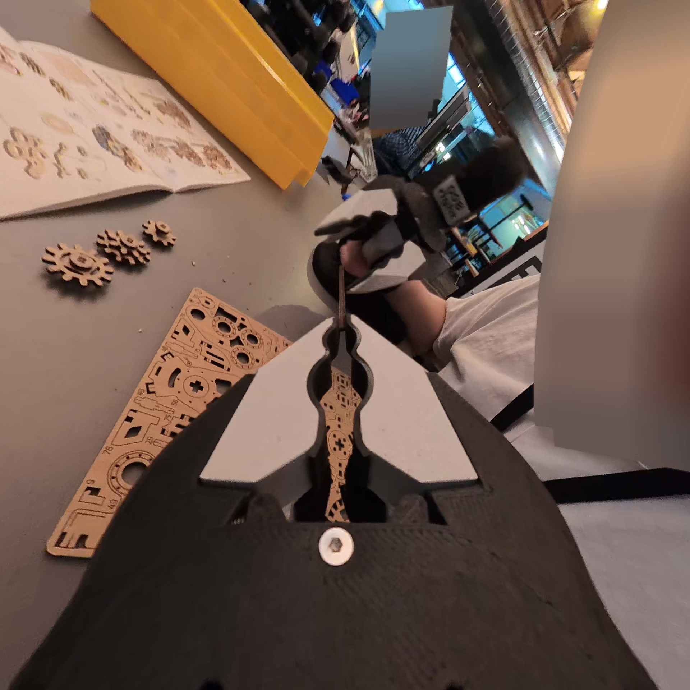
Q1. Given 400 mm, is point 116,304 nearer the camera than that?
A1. Yes.

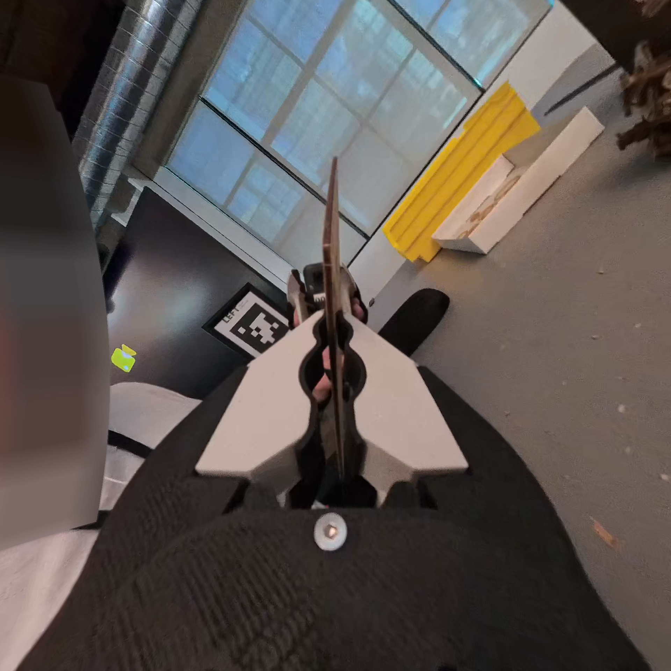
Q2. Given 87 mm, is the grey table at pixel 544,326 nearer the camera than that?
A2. No.

